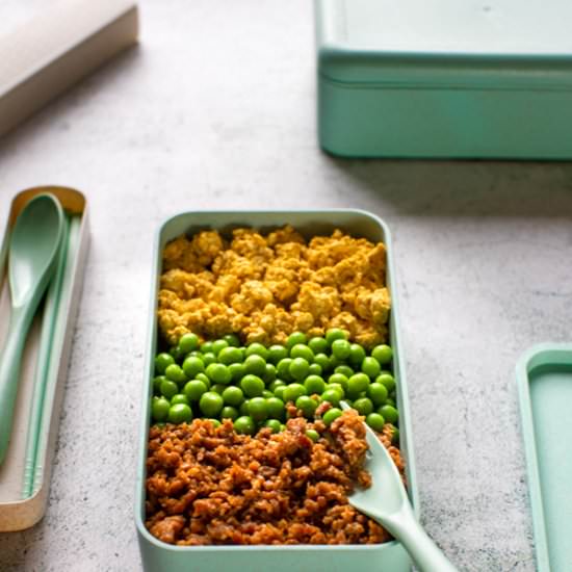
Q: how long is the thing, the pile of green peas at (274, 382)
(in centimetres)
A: approximately 9.7 centimetres
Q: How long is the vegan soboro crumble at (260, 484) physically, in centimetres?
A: approximately 9.4 centimetres
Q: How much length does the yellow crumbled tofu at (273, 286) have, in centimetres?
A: approximately 9.4 centimetres
